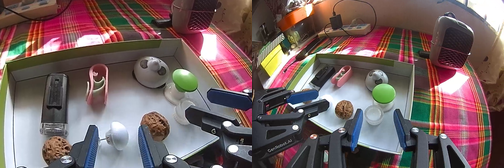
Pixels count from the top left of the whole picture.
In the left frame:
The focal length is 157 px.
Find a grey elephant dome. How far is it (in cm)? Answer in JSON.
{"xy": [151, 72], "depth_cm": 18.5}
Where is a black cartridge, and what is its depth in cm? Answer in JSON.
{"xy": [54, 103], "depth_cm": 13.8}
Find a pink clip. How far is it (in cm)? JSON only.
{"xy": [98, 84], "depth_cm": 16.9}
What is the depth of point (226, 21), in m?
0.54
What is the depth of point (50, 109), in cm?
13.5
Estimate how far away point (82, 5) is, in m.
0.33
